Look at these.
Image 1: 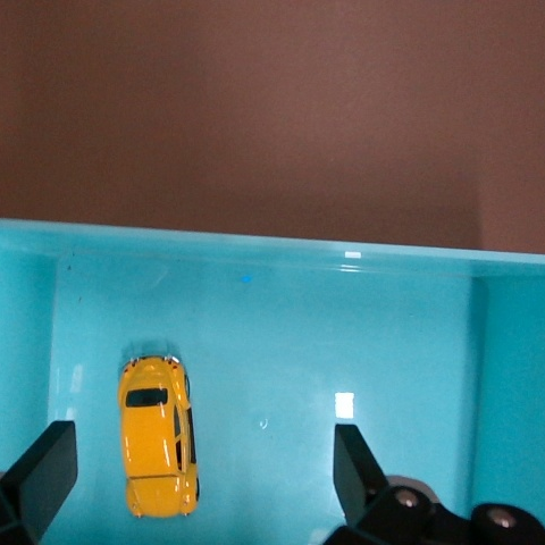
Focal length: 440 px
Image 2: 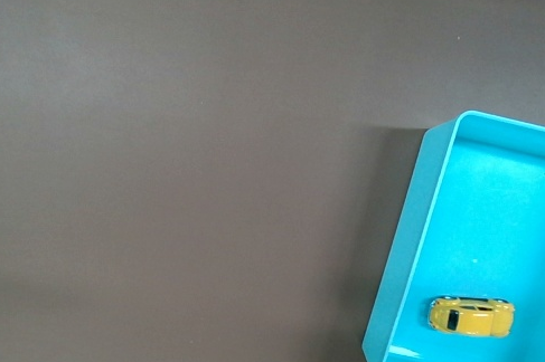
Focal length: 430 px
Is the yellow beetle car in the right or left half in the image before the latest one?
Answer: left
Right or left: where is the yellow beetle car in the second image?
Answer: right
